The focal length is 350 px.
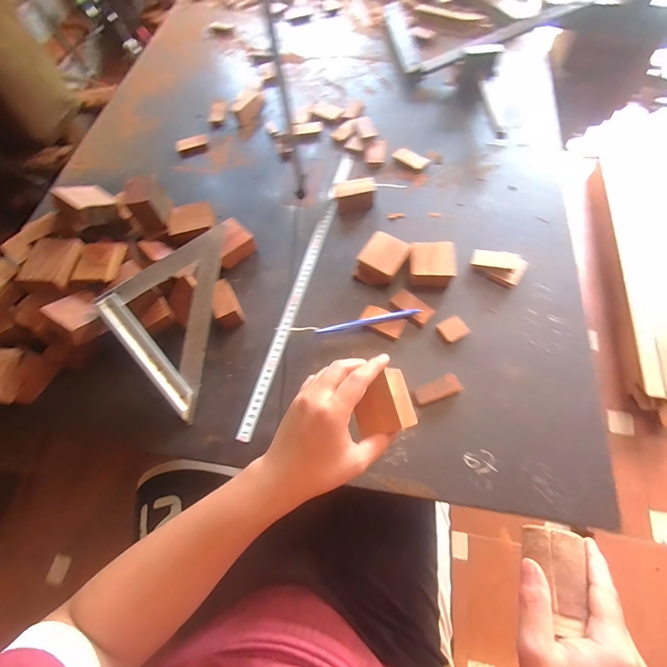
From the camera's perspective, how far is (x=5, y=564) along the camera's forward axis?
119.3cm

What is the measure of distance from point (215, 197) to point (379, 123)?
0.32m

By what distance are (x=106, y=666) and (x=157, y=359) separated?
285 millimetres

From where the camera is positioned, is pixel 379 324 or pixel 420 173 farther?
pixel 420 173

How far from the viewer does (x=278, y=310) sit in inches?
18.78

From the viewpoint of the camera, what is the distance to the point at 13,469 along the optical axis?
45.40 inches

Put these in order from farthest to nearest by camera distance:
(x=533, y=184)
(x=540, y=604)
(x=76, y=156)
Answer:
1. (x=76, y=156)
2. (x=533, y=184)
3. (x=540, y=604)

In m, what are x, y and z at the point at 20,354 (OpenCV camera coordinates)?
(-0.382, 0.025, 0.426)

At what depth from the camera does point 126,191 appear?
0.49 meters

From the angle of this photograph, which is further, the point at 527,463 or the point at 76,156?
the point at 76,156

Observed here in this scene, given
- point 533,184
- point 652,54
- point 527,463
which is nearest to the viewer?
point 527,463

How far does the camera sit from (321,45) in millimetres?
770

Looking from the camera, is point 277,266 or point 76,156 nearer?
point 277,266

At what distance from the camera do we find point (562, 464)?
0.38 metres

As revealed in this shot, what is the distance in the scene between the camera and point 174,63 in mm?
814

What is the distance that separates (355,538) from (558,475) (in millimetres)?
279

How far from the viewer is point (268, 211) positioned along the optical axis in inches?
22.53

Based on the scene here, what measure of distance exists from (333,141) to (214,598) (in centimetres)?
72.6

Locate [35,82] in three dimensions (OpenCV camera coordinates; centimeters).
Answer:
(-61.8, -52.1, 72.5)

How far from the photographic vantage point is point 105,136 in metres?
0.69

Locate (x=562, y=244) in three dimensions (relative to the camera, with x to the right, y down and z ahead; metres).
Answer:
(0.326, -0.126, 0.495)

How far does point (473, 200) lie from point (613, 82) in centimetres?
113.5

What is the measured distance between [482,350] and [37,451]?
1451mm
